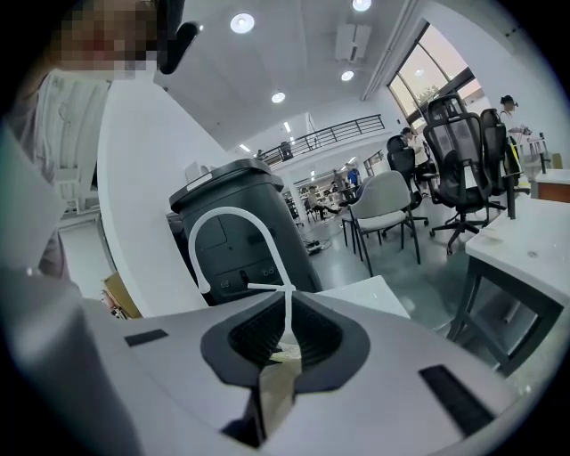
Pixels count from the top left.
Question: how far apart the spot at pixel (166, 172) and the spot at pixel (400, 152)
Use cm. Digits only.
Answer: 273.9

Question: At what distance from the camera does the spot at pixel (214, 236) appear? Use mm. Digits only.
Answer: 548

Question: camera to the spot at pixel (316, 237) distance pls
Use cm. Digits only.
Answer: 274.7

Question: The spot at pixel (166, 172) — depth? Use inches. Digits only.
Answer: 50.8

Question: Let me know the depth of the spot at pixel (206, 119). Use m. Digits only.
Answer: 3.874

